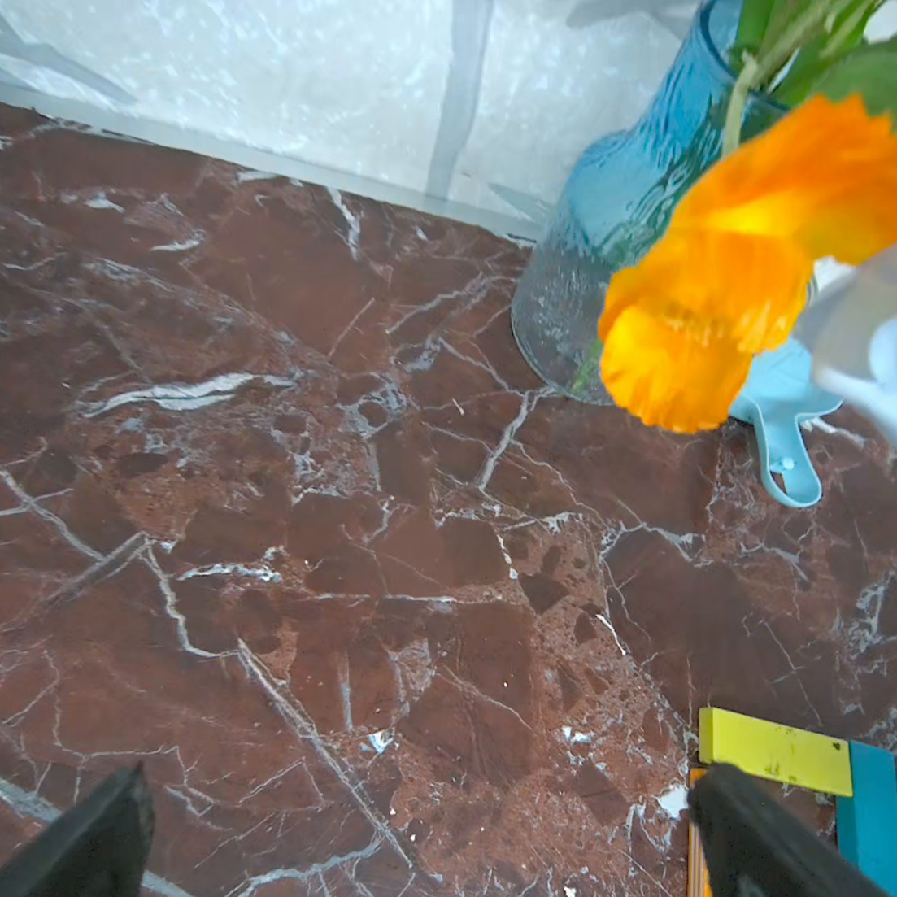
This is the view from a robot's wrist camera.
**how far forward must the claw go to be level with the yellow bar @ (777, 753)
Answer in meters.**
0.155 m.

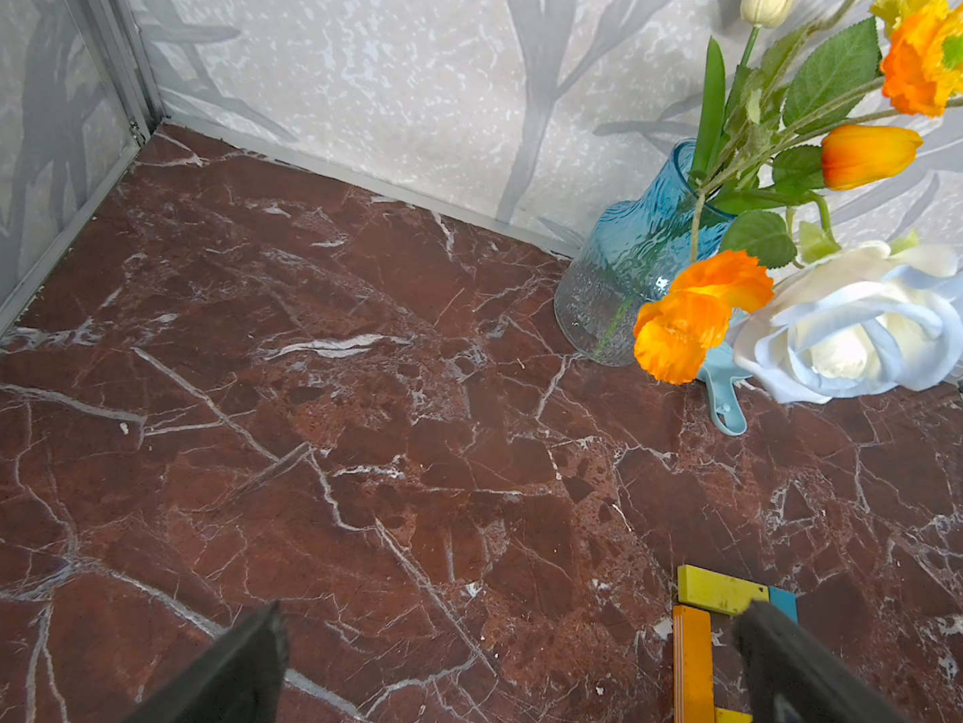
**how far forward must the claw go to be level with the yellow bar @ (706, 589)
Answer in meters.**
0.217 m.

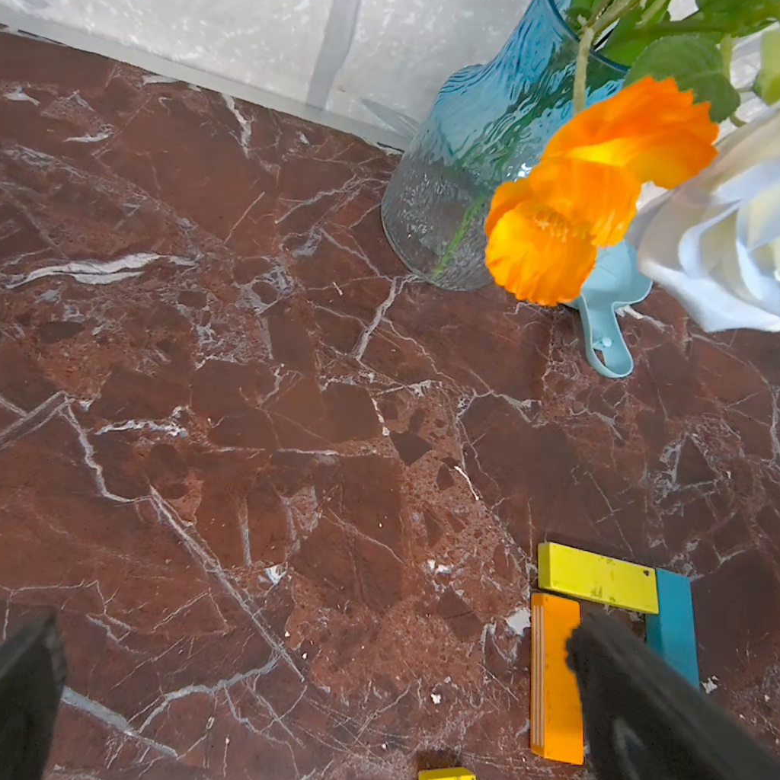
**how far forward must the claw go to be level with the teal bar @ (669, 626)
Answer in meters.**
0.180 m.

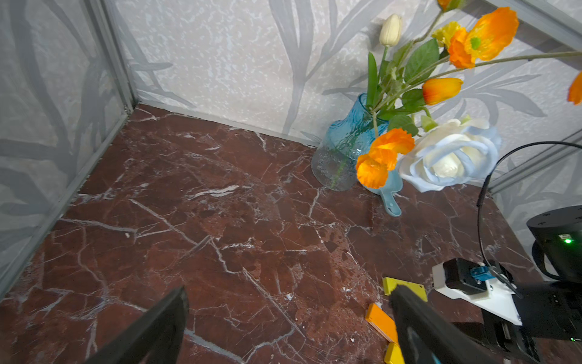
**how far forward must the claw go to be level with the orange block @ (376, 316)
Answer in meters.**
0.158 m.

